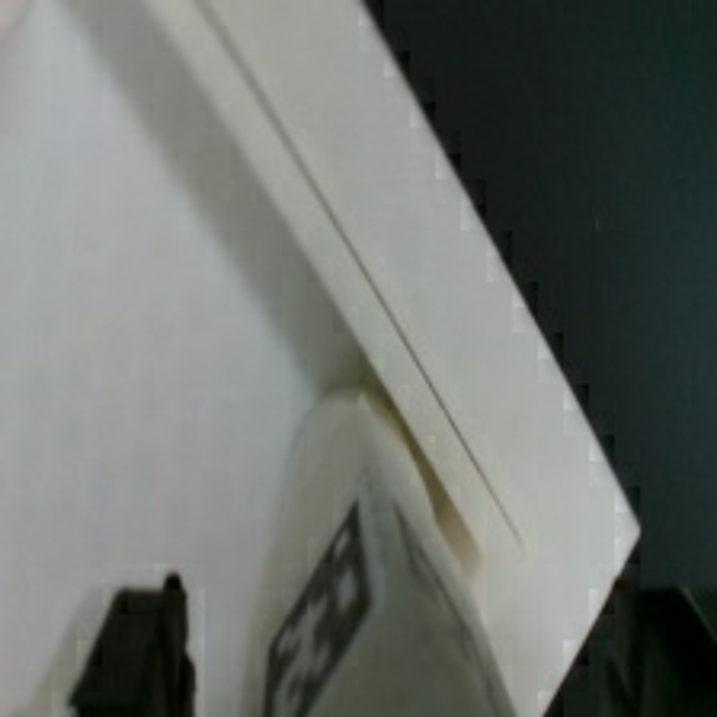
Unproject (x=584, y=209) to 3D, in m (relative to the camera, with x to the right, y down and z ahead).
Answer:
(0.058, -0.021, 0.134)

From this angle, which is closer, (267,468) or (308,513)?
(308,513)

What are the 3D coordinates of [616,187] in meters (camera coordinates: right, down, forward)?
(0.067, -0.025, 0.135)

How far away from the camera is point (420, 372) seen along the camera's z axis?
10.4 cm

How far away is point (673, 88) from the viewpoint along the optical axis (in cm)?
13.3

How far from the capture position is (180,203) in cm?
11.8

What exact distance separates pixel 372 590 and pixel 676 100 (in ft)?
0.40

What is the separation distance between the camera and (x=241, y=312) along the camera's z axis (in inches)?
4.83

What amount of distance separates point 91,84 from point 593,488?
123 mm

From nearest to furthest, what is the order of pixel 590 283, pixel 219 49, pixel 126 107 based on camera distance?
pixel 219 49
pixel 126 107
pixel 590 283

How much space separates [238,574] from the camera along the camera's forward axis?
0.426 feet

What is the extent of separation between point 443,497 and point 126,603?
0.06 metres

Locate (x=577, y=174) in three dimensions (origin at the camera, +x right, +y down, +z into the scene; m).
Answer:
(0.056, -0.026, 0.133)

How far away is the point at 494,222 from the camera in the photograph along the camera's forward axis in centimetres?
13.2

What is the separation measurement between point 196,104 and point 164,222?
0.02 meters

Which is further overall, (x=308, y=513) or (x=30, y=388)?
(x=30, y=388)

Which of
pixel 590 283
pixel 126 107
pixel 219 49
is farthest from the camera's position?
pixel 590 283

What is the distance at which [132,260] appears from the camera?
0.12 meters

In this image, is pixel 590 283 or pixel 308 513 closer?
pixel 308 513

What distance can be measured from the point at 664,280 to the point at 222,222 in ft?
0.39

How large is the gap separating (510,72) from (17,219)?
0.389 feet

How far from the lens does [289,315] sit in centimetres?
12.4

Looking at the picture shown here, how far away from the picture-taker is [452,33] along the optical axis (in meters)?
0.12
